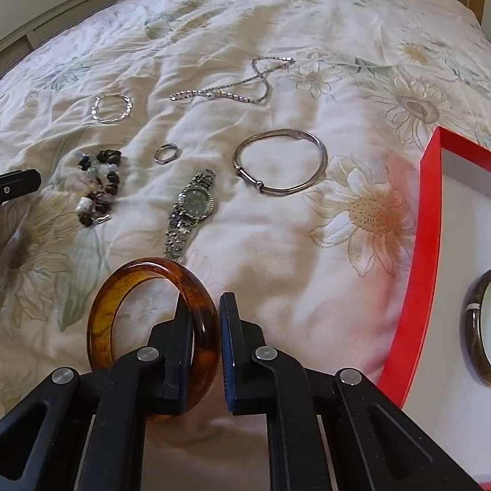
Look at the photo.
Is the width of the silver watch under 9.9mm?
no

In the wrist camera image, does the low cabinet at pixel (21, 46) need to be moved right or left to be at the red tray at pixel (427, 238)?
right

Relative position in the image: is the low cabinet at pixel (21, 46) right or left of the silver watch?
left

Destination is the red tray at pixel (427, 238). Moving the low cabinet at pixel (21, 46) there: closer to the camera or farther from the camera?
closer

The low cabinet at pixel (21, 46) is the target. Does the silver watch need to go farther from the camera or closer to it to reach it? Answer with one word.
farther

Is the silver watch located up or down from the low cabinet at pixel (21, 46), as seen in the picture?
down

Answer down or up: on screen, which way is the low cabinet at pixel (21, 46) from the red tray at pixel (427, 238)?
up

